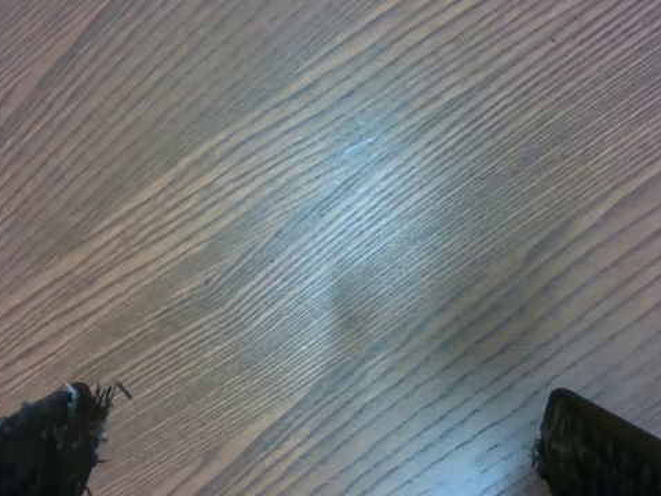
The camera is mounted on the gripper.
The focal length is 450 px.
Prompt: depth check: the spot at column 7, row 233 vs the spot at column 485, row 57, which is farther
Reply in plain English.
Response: Between the spot at column 7, row 233 and the spot at column 485, row 57, the object deeper in the scene is the spot at column 7, row 233.

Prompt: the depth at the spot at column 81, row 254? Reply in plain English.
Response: The spot at column 81, row 254 lies at roughly 29.7 centimetres from the camera.

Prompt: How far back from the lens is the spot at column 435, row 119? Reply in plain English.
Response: The photo places the spot at column 435, row 119 at a depth of 25.8 centimetres.

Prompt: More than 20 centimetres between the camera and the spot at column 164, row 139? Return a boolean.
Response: True

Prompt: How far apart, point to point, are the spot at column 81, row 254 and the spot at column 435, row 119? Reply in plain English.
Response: The spot at column 81, row 254 and the spot at column 435, row 119 are 24.4 centimetres apart.

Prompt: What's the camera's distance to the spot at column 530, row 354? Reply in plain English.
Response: The camera sees the spot at column 530, row 354 at a depth of 24.9 centimetres.

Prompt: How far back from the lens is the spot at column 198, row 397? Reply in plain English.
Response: From the lens, the spot at column 198, row 397 is about 28.2 centimetres away.

